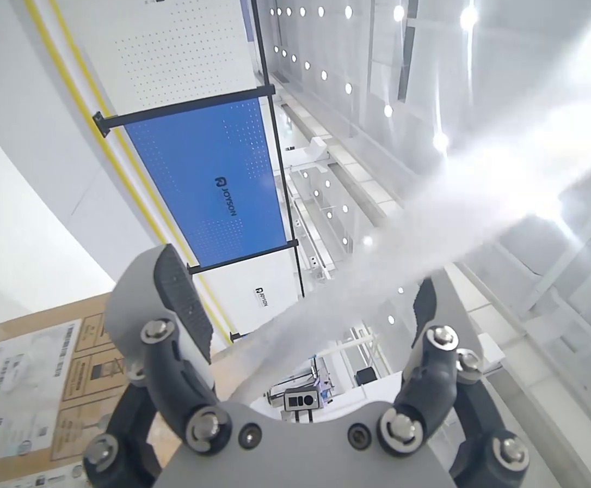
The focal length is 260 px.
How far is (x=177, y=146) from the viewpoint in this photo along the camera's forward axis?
194.2cm

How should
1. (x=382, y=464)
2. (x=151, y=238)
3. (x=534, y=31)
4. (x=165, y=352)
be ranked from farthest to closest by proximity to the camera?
(x=534, y=31)
(x=151, y=238)
(x=165, y=352)
(x=382, y=464)

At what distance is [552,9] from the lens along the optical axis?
2.283m

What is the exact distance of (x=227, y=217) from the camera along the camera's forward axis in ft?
7.867

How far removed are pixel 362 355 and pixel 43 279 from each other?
21.280ft

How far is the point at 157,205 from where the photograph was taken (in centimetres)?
219.5

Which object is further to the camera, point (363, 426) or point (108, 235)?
point (108, 235)

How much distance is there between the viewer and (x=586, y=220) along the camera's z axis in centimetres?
294.3

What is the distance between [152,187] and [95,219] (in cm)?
71.5

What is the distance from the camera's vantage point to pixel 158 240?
2.187 m

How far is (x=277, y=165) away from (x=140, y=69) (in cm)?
110.9

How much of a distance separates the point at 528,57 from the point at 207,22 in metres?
3.558

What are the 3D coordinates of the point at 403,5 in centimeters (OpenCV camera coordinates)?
(176.7, -395.2, 412.1)

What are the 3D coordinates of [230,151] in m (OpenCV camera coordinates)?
(-0.501, -0.714, 2.042)

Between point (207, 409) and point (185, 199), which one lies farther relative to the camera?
point (185, 199)

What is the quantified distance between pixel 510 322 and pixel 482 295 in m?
0.647

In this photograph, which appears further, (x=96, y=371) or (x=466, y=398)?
(x=96, y=371)

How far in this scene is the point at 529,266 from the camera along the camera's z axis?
394.7cm

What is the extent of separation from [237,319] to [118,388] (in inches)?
130.75

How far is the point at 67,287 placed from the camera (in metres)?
0.343

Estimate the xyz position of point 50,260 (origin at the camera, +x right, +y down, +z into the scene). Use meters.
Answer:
(-0.315, 0.021, 0.328)

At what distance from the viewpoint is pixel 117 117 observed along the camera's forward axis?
173.7 centimetres

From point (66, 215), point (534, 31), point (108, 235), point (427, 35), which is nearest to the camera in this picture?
point (66, 215)
